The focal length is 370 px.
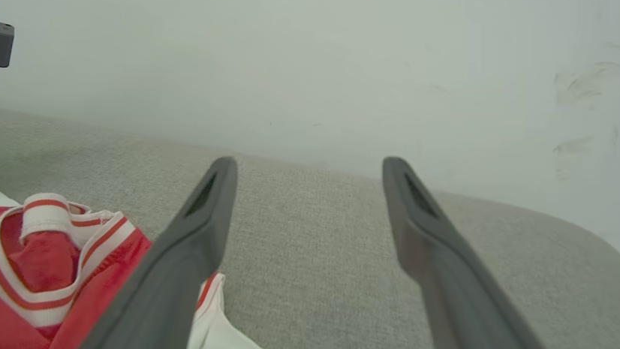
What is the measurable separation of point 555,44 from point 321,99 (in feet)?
1.048

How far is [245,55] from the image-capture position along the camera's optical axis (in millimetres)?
525

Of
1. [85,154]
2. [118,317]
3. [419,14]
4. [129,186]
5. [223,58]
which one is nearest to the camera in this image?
[118,317]

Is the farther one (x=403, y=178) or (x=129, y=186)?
(x=129, y=186)

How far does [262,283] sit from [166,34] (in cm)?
43.4

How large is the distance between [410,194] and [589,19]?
524mm

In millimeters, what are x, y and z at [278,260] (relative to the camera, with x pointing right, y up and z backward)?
(-23, -62, -268)

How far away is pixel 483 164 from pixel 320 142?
9.90 inches

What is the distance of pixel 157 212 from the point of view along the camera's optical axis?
292mm

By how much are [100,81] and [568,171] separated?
0.742 meters

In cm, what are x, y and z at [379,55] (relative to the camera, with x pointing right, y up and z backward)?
(9.7, 16.6, -50.1)

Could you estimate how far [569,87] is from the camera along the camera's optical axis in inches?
19.24

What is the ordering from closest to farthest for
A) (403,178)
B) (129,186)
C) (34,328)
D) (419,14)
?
(403,178)
(34,328)
(129,186)
(419,14)

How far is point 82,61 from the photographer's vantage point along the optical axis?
0.564 metres

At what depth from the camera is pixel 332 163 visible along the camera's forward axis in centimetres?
58.9

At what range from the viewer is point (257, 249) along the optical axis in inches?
10.78

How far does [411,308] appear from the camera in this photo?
25.3cm

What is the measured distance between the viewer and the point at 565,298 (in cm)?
28.9

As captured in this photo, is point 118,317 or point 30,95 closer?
point 118,317

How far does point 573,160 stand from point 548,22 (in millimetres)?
210

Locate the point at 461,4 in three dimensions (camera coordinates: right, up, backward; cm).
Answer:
(19.7, 22.0, -45.8)

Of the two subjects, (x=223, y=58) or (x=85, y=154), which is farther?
(x=223, y=58)

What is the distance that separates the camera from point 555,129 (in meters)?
0.518
